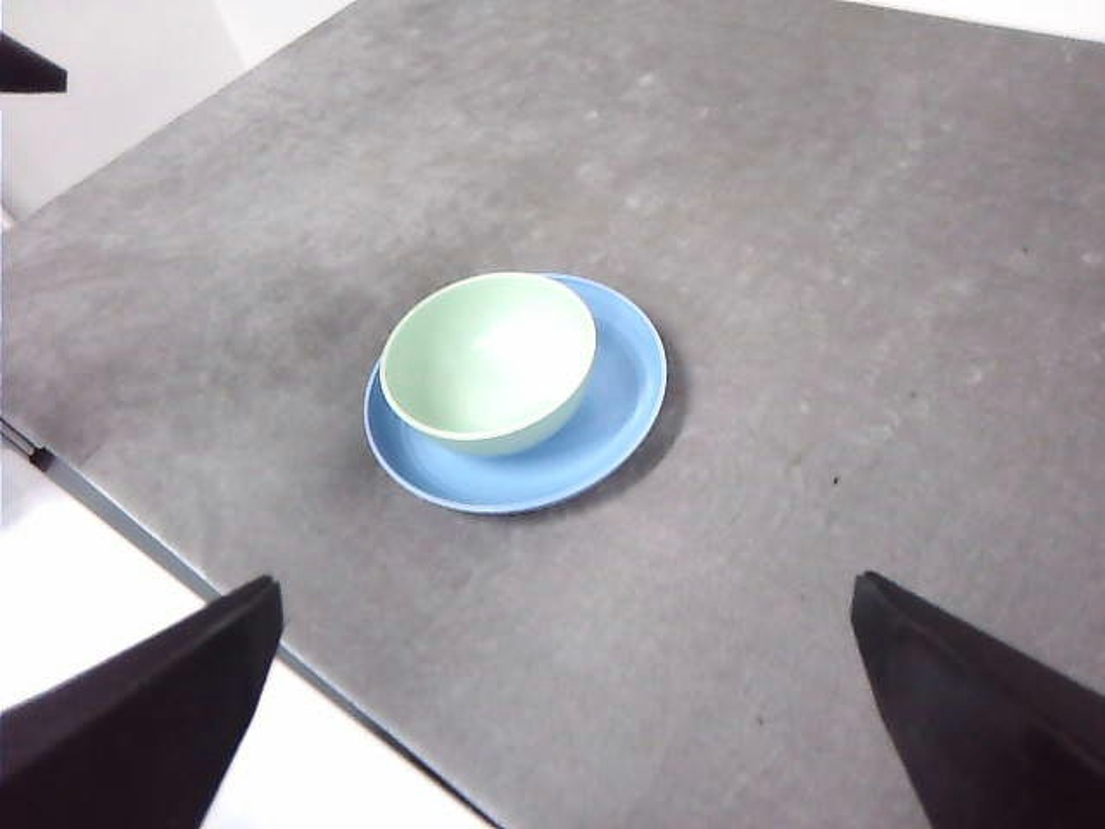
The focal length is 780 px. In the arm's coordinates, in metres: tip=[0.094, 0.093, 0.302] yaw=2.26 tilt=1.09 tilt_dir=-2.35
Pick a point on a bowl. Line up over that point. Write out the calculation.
Bowl: pixel (489, 361)
Going straight down, the gripper lands: below the picture
Gap right in the picture: about -0.104 m
Gap up in the picture: about 0.319 m
Picture right, in the arm's axes = (cos(yaw), sin(yaw)) = (cos(2.26), sin(2.26)) = (-0.636, 0.772)
Picture up, in the arm's axes = (-sin(yaw), cos(yaw)) = (-0.772, -0.636)
Move = gap right * picture right + gap up * picture up = -0.104 * (-0.636, 0.772) + 0.319 * (-0.772, -0.636) = (-0.180, -0.283) m
Goal = tip + move = (0.094, 0.093) + (-0.180, -0.283) = (-0.086, -0.190) m
Distance to move = sqrt((-0.180)^2 + (-0.283)^2) = 0.335 m
Lined up before moving (within 0.02 m)? 0.335 >= 0.02, so no
